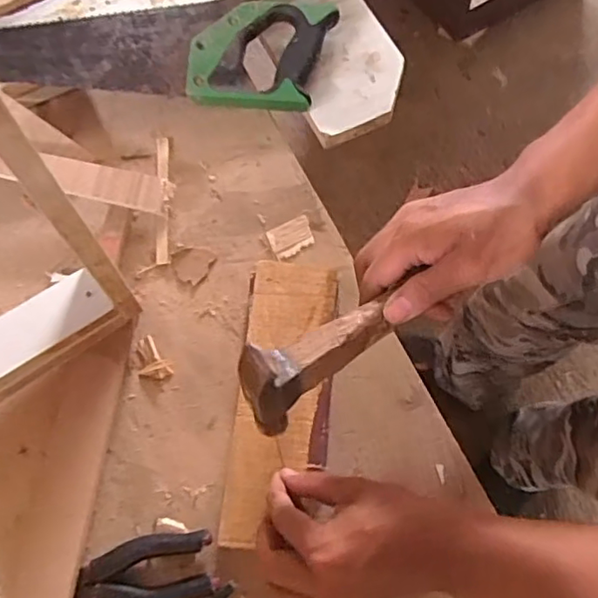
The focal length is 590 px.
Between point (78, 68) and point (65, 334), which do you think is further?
point (78, 68)

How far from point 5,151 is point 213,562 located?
1.066ft

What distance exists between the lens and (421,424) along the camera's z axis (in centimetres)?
47.8

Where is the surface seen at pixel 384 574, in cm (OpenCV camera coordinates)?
(5.3, 17.1, 36.4)

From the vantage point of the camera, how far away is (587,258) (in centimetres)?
61.6

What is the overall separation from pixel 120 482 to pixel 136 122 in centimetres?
35.9

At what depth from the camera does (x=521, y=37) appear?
1560mm

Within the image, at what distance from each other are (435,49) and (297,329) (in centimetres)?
129.3

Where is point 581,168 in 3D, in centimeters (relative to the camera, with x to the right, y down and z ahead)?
(17.8, -8.2, 36.9)

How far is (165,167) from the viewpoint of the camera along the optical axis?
578 mm

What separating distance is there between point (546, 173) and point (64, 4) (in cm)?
55.1

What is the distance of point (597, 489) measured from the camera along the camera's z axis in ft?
2.619

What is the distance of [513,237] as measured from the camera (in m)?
0.368

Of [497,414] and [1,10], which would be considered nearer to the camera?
[1,10]

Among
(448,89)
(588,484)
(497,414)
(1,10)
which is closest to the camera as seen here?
(1,10)

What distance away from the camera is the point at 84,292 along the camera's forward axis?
479 millimetres

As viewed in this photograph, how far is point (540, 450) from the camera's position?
0.940 m

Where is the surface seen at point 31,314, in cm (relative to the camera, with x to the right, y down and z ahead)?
(-21.7, 1.2, 47.6)

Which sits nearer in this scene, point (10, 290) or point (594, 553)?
point (594, 553)

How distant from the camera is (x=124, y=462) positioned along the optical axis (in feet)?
1.587

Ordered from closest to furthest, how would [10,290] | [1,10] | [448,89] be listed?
[10,290] → [1,10] → [448,89]

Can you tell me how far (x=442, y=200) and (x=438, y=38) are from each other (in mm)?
1324

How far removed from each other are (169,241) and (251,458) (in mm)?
219
